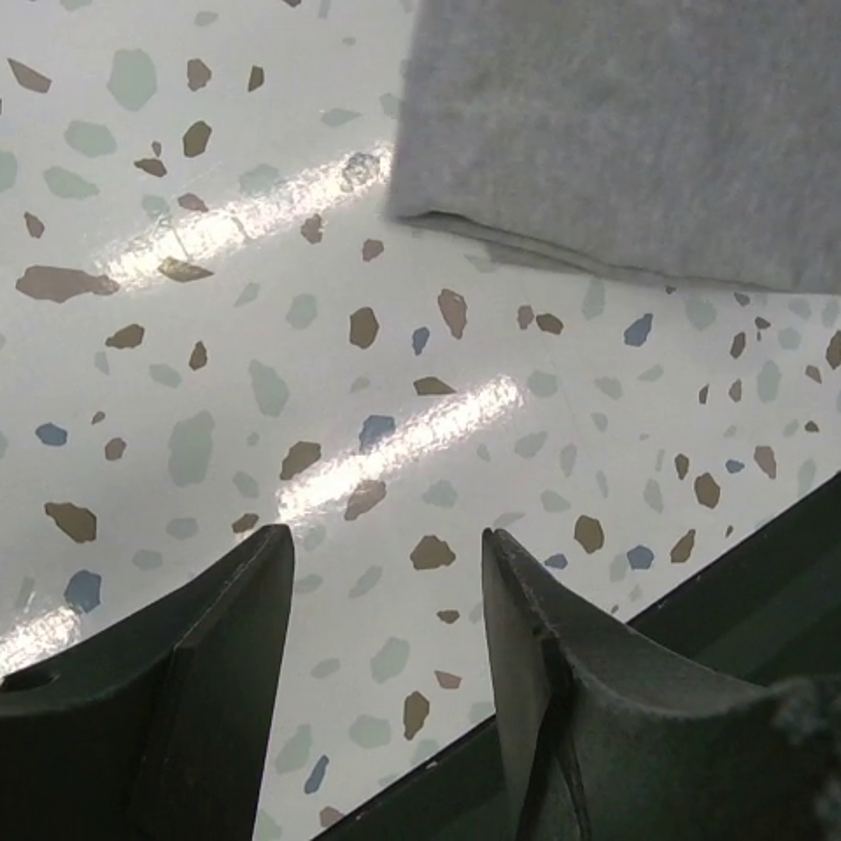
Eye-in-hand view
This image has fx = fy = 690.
How far do the fingertips need to slide left or right to match up with the grey cloth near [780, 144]? In centimeters, please.

17.4 centimeters right

If the gripper moves 9 centimeters in the direction it points, is it still short of the grey cloth, or not? True or false?

true

